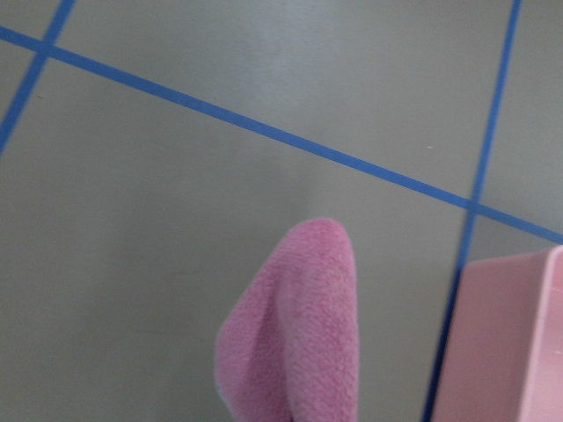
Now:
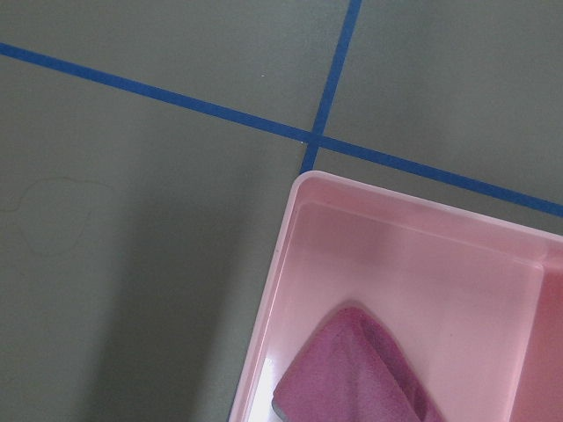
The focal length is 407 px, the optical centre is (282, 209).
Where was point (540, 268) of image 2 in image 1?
out of view
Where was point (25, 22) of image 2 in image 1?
[209, 75]
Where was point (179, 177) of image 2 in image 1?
[361, 239]
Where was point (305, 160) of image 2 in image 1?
[467, 225]
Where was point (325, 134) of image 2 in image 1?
[482, 202]
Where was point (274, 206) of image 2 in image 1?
[444, 268]
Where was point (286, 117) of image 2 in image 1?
[450, 186]
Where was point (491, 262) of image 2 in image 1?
out of view
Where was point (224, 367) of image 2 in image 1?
out of view
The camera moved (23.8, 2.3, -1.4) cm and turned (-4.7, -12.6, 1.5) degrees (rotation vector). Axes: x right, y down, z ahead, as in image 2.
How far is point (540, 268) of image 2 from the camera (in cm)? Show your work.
In image 1: out of view, so can't triangulate
Estimated depth ≈ 35.1 cm
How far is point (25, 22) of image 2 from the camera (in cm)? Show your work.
In image 1: (209, 75)
Lens distortion: small
Corrected for the turn = (209, 75) rotated by (4.7, 12.6, -1.5) degrees = (295, 40)
Parallax in x = 295 - 25 = 270 px
Pixels from centre = 295 - 282 = 13 px
Depth = (focal length × move right - pixels from centre × move ahead) / parallax = (407 × 23.8 - 13 × (-1.4)) / 270 = (9686.6 - (-18.2)) / 270 = 9704.8 / 270 = 35.9 cm
